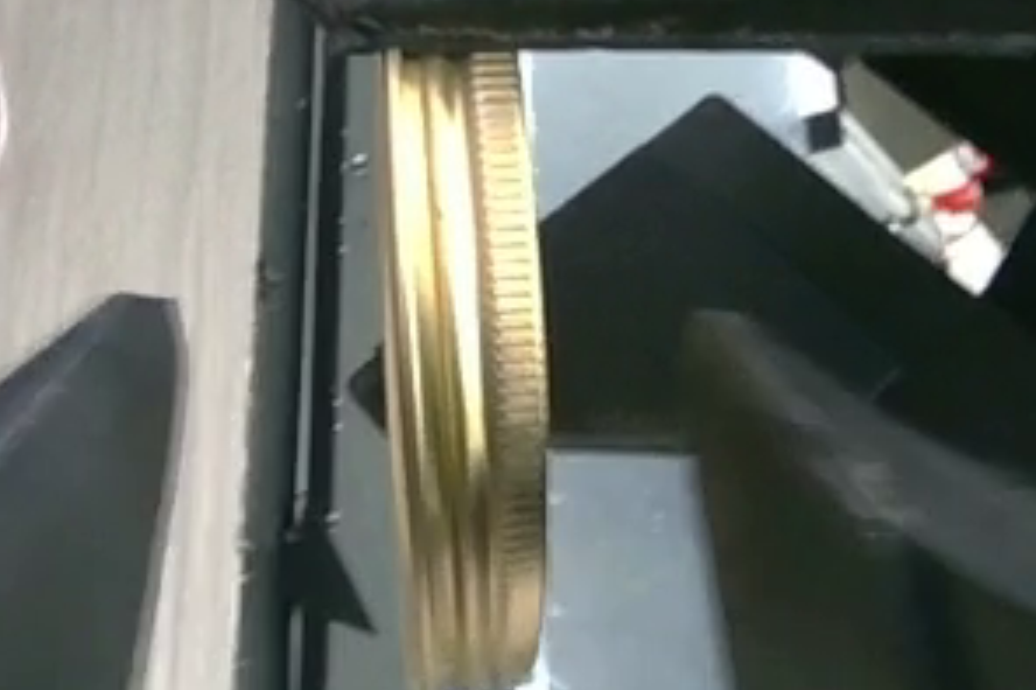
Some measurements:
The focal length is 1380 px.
how long is the gold lid actually, not in the image
Give it in inches. No need to be exact.
2
1.2 inches of clearance, enough for the gold lid? Answer yes or no.
yes
please estimate depth for the gold lid
Give it in inches. No need to be exact.
4
